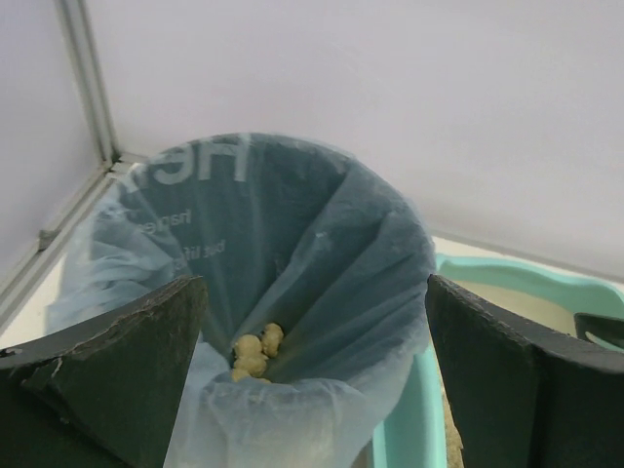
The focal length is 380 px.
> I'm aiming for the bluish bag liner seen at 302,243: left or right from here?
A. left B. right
A
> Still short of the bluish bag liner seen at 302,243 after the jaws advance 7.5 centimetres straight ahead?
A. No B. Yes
B
